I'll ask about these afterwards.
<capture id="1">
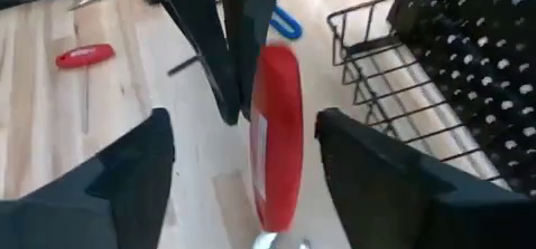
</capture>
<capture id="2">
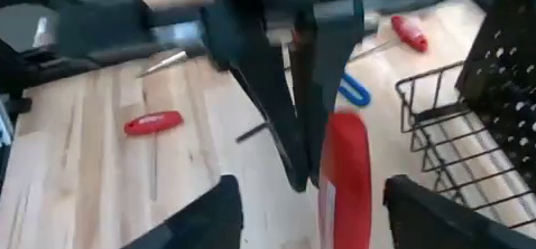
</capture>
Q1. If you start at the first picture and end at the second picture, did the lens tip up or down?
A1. Up.

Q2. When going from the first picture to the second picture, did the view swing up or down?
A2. Up.

